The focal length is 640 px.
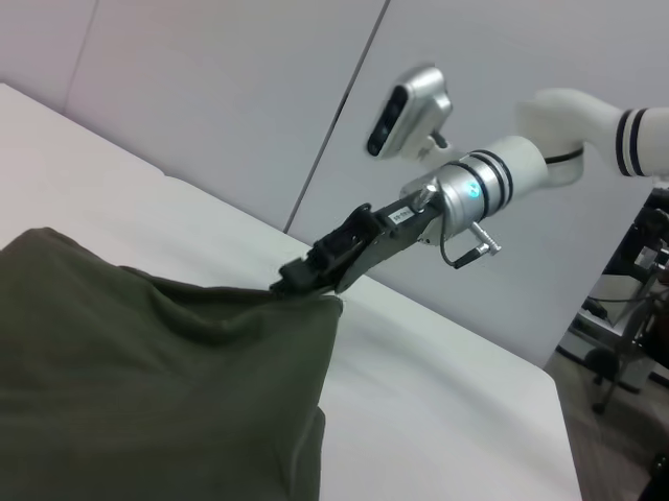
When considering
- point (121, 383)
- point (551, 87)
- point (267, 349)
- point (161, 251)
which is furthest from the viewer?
point (551, 87)

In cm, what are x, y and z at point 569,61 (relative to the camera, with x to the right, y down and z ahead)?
(28.5, -22.9, 75.7)

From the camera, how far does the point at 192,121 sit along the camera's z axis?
881 millimetres

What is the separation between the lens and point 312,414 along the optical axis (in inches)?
18.20

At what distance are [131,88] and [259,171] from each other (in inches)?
8.48

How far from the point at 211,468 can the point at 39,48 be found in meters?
0.76

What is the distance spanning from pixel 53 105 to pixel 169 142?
183mm

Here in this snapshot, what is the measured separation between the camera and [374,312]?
74.7cm

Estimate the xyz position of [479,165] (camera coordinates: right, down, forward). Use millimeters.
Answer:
(131, -78, 552)

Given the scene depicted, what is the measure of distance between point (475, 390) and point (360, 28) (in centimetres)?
46.2

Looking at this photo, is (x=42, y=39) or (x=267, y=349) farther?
(x=42, y=39)

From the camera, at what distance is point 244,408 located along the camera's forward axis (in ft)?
1.40

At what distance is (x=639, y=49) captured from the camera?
0.74 m

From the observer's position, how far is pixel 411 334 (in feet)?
2.41

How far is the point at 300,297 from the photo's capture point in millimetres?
527

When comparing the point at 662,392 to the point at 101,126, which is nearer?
the point at 101,126

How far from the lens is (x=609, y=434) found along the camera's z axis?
112.94 inches

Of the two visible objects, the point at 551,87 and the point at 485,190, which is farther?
the point at 551,87

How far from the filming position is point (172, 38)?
862 mm

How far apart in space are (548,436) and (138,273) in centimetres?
42.4

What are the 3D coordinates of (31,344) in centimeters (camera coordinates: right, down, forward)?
(-18.3, 5.6, 39.8)

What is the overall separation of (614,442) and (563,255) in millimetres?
2364

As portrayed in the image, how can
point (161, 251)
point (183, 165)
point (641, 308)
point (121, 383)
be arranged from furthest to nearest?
1. point (641, 308)
2. point (183, 165)
3. point (161, 251)
4. point (121, 383)
